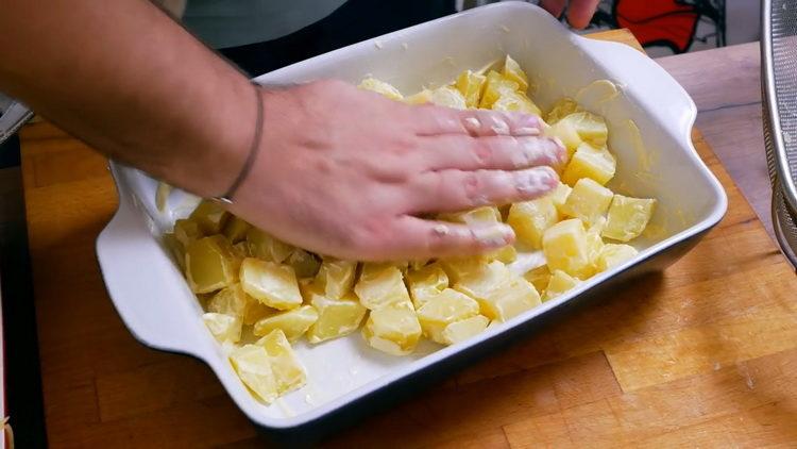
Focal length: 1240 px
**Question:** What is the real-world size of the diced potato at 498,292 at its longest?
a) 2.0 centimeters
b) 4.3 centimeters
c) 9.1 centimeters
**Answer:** b) 4.3 centimeters

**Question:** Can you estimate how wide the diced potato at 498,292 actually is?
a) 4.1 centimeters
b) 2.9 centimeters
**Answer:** b) 2.9 centimeters

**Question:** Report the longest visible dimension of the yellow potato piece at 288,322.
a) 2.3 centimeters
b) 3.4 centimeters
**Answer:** b) 3.4 centimeters

